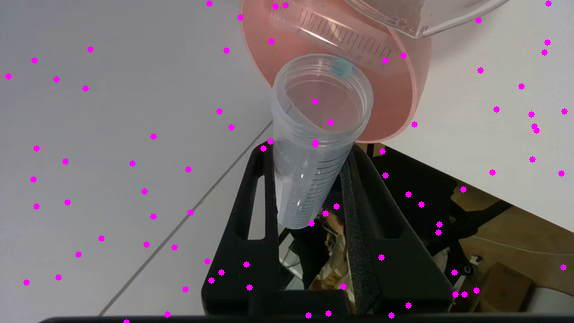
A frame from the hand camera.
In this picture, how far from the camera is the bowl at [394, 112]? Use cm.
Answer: approx. 22.4 cm
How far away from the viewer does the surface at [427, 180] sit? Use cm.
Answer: approx. 85.9 cm
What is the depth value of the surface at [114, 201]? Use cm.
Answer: approx. 29.2 cm
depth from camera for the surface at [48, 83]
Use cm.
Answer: approx. 20.6 cm
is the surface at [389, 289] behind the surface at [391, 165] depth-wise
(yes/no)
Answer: no
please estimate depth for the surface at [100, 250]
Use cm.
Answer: approx. 30.7 cm
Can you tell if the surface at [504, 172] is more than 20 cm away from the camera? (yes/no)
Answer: yes
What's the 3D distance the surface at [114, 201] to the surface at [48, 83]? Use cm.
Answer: approx. 13.1 cm
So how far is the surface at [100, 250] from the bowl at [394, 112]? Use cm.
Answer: approx. 32.3 cm
